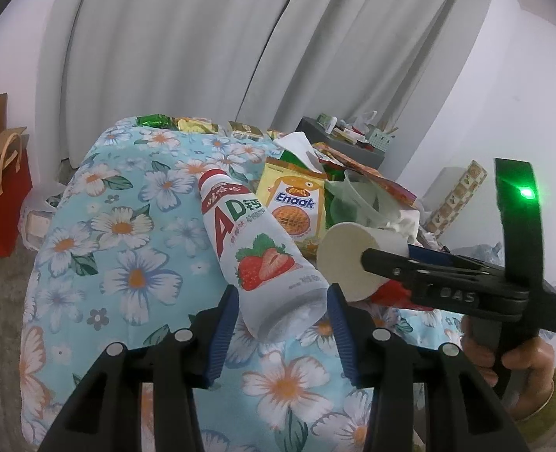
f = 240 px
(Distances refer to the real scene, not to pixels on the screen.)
How far apart, point to point, are the spot at (297, 422) and the spot at (321, 394)?
Answer: 3 centimetres.
Of the spot at (266, 220) and the spot at (181, 335), is the latter farther from the camera?
a: Yes
b: No
Answer: b
Give an estimate of the distance between the spot at (181, 335) and the spot at (403, 180).
a: 82 centimetres
b: 37 centimetres
c: 179 centimetres
Answer: c
camera to the spot at (267, 374) distance pls
a: 59 centimetres
b: 15 centimetres
c: 30 centimetres
Answer: b
Say which is nearer to the lens: the spot at (297, 422) or the spot at (403, 180).
a: the spot at (297, 422)
b: the spot at (403, 180)
Answer: a
Pick the farther one: the spot at (216, 372) or the spot at (321, 394).
a: the spot at (321, 394)
b: the spot at (216, 372)
Answer: a
If you stretched a string from the spot at (266, 220) straight to the spot at (267, 374), how long would it be?
a: 39 centimetres
b: 72 centimetres
c: 22 centimetres
d: 12 centimetres
Answer: d
